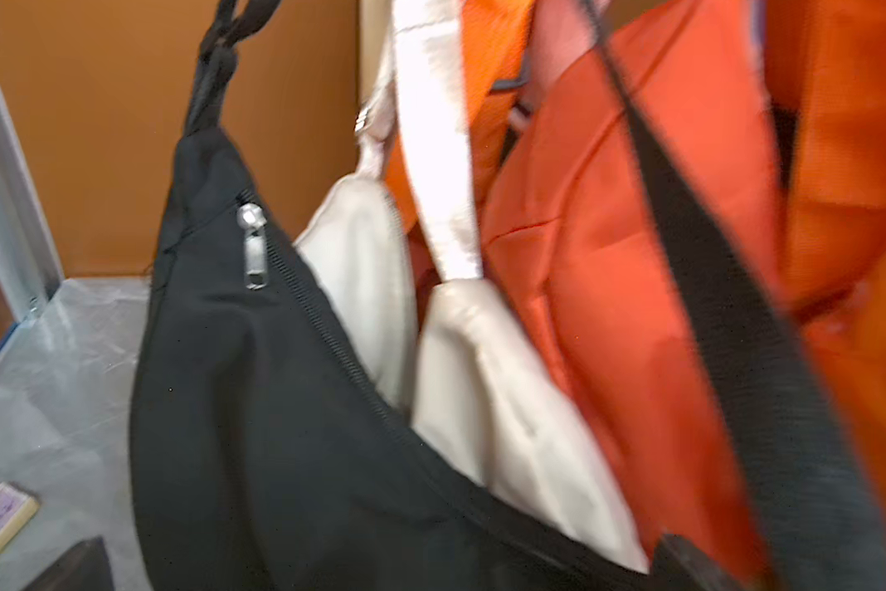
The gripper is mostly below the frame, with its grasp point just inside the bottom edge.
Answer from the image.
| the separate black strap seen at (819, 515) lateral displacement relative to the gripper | 9 centimetres right |
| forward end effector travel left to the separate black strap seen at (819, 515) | 2 centimetres |
